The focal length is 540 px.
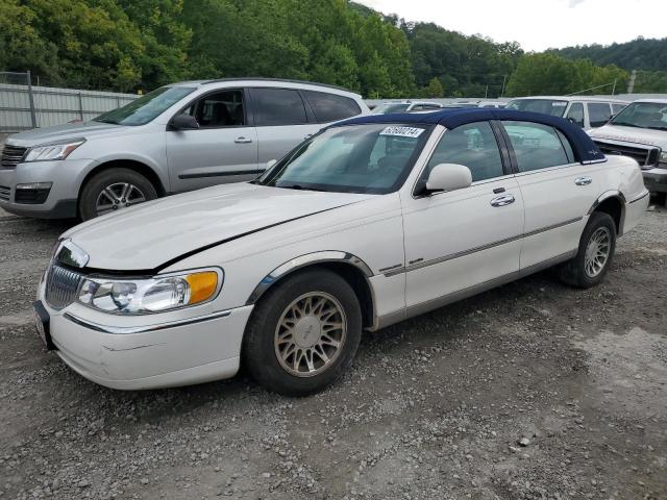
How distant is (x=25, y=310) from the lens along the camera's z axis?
4160 mm

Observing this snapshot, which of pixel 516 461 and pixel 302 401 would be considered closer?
pixel 516 461

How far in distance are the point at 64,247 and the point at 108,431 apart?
110cm

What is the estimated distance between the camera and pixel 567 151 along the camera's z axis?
459cm

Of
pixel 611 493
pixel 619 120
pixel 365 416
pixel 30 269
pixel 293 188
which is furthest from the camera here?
pixel 619 120

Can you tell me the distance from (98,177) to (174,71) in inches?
1693

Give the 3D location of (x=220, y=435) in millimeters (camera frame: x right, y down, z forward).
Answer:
(-569, 936, 2717)

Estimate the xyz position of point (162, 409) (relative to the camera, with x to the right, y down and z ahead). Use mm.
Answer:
(-928, 866, 2924)

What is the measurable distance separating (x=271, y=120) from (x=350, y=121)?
314 cm

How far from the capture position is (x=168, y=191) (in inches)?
253

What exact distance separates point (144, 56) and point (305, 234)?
145ft

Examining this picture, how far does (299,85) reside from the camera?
754cm

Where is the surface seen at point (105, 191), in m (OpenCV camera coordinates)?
(-2.53, -0.66, 6.01)

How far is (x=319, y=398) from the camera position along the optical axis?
3041 mm

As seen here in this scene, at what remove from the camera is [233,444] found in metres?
2.66

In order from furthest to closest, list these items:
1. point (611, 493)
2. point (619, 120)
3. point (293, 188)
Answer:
point (619, 120) > point (293, 188) > point (611, 493)

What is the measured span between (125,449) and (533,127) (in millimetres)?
3754

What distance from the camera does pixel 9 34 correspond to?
97.5ft

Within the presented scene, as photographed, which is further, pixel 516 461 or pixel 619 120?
pixel 619 120

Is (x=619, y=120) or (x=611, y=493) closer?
(x=611, y=493)

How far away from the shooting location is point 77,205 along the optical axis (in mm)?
5891

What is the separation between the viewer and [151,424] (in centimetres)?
280

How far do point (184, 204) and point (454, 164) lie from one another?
1799 mm
